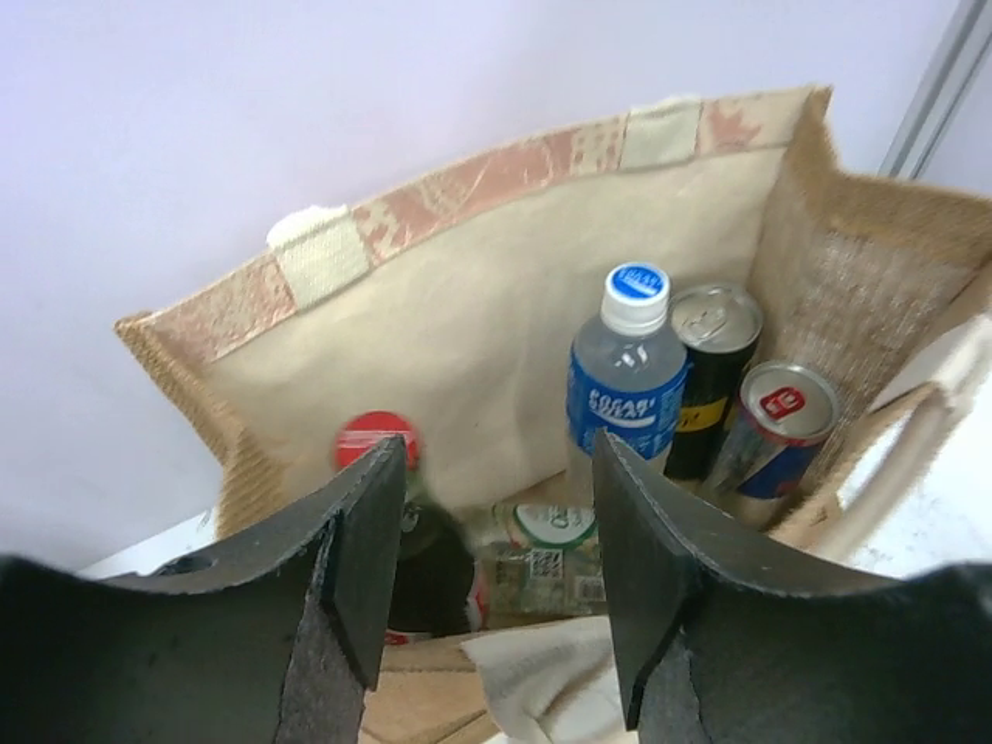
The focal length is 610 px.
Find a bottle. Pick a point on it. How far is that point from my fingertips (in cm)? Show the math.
Where the fingertips would meet: at (498, 450), depth: about 14.9 cm
Bottle: at (628, 368), depth: about 30.5 cm
Ahead = object depth - fingertip depth = 30.5 - 14.9 = 15.6 cm
Right of the fingertips: about 6.4 cm
Down from the fingertips: about -2.2 cm
Straight-line distance = sqrt(ahead^2 + right^2 + down^2) = sqrt(15.6^2 + 6.4^2 + (-2.2)^2) = 17.0 cm
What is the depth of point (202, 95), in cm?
27.2
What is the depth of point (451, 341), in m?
0.335
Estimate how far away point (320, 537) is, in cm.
8.6
